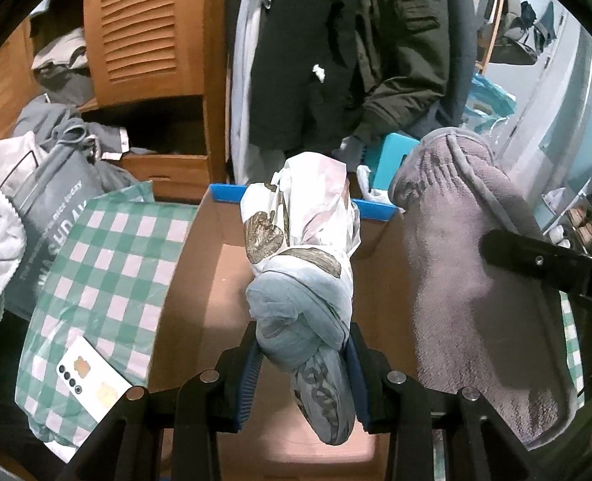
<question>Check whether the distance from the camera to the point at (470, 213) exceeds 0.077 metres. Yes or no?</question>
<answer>yes</answer>
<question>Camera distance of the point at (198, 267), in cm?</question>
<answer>26.5 centimetres</answer>
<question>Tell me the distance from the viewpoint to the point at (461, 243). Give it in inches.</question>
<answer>4.9 inches</answer>
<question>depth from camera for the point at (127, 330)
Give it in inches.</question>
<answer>10.7 inches</answer>
